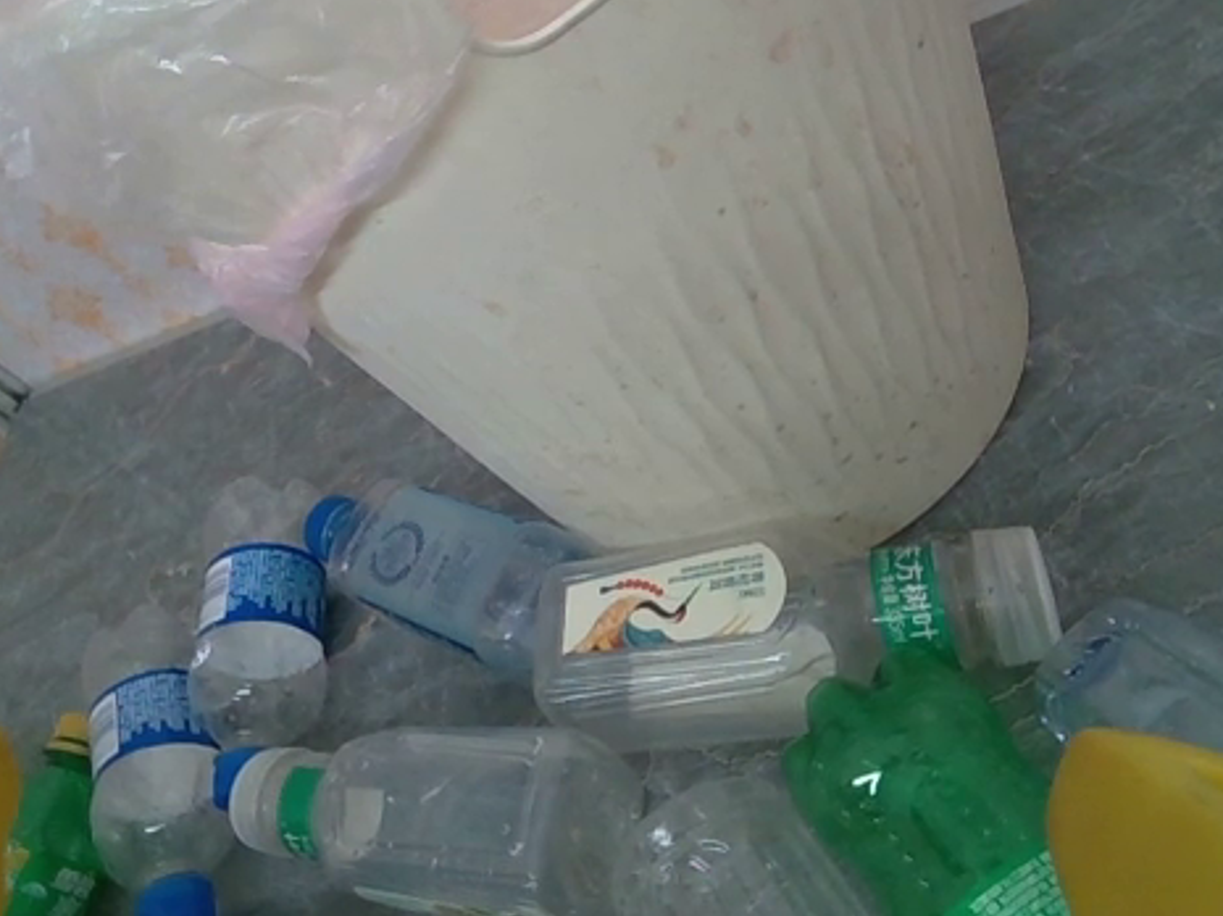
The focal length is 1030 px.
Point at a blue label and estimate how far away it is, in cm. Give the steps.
Position in the image: (145, 714)
Edge pixels: (90, 731), (190, 706)
Span in the image = sqrt((190 - 90)^2 + (731 - 706)^2) = 103 px
Actual span: about 4.5 cm
Depth = focal length * actual span / span in the image = 1030 * 4.5 / 103 = 45.0 cm
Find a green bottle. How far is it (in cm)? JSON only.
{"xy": [911, 780], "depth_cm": 26.9}
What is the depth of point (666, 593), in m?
0.335
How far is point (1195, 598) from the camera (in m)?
0.306
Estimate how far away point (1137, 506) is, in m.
0.332
